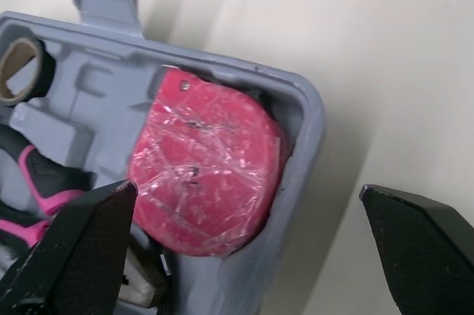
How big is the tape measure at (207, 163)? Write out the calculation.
Actual span ≈ 5.9 cm
Opposite edges: (173, 250), (236, 90)
Span in the image = √((236 − 173)² + (250 − 90)²) = 172 px
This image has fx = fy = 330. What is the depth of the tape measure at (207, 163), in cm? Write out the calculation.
Depth = focal length × actual span / span in the image = 330 × 5.9 / 172 = 11.3 cm
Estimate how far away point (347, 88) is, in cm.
11.3
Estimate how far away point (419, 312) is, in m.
0.073
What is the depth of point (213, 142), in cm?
11.3
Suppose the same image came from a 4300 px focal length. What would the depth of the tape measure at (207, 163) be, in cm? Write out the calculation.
Depth = focal length × actual span / span in the image = 4300 × 5.9 / 172 = 147.5 cm
